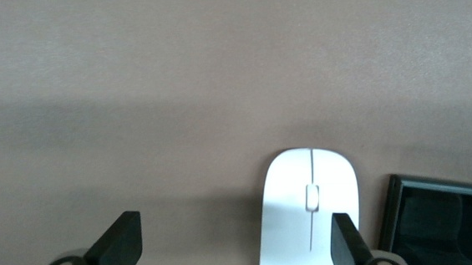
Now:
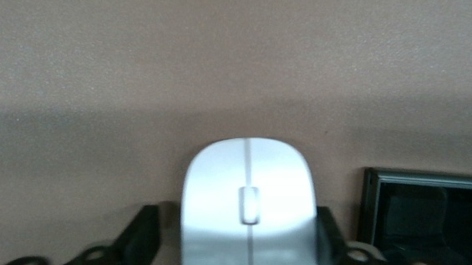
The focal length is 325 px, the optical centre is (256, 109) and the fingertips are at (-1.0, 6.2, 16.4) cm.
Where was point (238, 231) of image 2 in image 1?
[303, 215]
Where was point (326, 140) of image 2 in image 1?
[362, 151]
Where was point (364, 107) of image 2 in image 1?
[392, 128]
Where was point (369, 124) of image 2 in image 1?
[395, 141]
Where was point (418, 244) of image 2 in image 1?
[431, 247]
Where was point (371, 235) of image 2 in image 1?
[391, 233]
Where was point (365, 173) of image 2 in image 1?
[390, 178]
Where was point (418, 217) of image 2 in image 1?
[429, 215]
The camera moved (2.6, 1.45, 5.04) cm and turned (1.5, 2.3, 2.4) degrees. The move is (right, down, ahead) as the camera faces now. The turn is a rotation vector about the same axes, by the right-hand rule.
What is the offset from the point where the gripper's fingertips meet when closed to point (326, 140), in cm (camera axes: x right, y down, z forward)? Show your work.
In image 1: (362, 151)
Lens distortion: small
Corrected for the turn = (362, 151) rotated by (-1.5, -2.3, -2.4) degrees = (350, 155)
Shift in x = 350 - 326 = 24 px
Pixels from centre = 350 - 256 = 94 px
Depth = (focal length * move right - pixels from centre * move ahead) / shift = (325 * 2.6 - 94 * 5.04) / 24 = (845 - 473.76) / 24 = 371.24 / 24 = 15.5 cm
Right of the camera = (x - centre x) * depth / focal length = (326 - 256) * 15.5 / 325 = 3.3 cm
Down from the camera = (y - centre y) * depth / focal length = (140 - 109) * 15.5 / 325 = 1.5 cm
From the fingertips = (right, down, depth) - fingertips = (3.3, 1.5, 15.5) - (-1.0, 6.2, 16.4) = (4.3, -4.7, -0.9) cm
If I closed now, would that point be between the fingertips? no
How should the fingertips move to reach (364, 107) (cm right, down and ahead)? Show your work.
In image 1: (392, 128)
Lens distortion: small
Corrected for the turn = (392, 128) rotated by (-1.5, -2.3, -2.4) degrees = (378, 131)
Shift in y = 131 - 107 = 24 px
Pixels from centre = 131 - 109 = 22 px
Depth = (focal length * move down - pixels from centre * move ahead) / shift = (325 * 1.45 - 22 * 5.04) / 24 = (471.25 - 110.88) / 24 = 360.37 / 24 = 15.0 cm
Right of the camera = (x - centre x) * depth / focal length = (364 - 256) * 15.0 / 325 = 5.0 cm
Down from the camera = (y - centre y) * depth / focal length = (107 - 109) * 15.0 / 325 = -0.1 cm
From the fingertips = (right, down, depth) - fingertips = (5.0, -0.1, 15.0) - (-1.0, 6.2, 16.4) = (6.0, -6.3, -1.4) cm
If I closed now, would that point be between the fingertips? no
